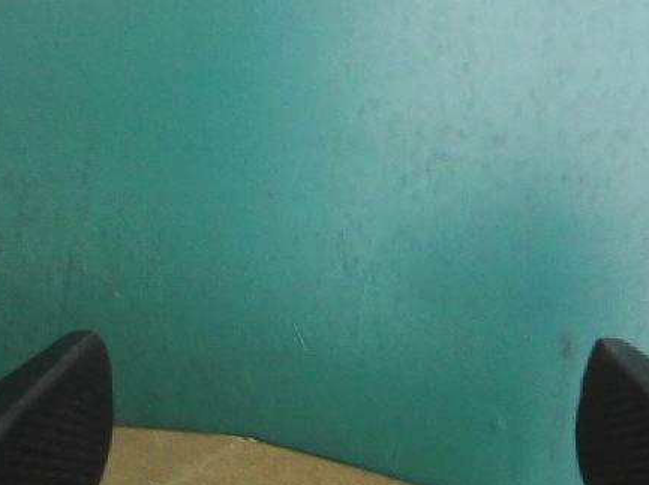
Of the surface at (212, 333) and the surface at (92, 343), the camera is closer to the surface at (92, 343).
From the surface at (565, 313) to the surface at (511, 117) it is 7.1 cm.
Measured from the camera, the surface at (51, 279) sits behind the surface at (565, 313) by 5.2 cm.
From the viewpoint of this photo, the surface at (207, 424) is 29.3 cm away.
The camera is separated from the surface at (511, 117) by 25.8 cm.
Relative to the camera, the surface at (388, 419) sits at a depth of 27.4 cm.
